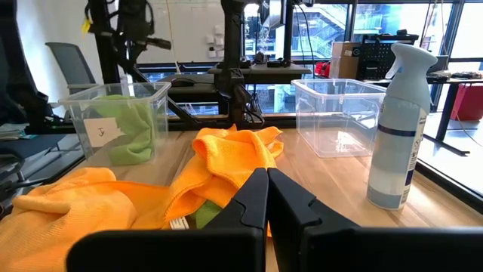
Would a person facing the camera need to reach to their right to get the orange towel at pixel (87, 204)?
yes
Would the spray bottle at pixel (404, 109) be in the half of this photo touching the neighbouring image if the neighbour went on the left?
no
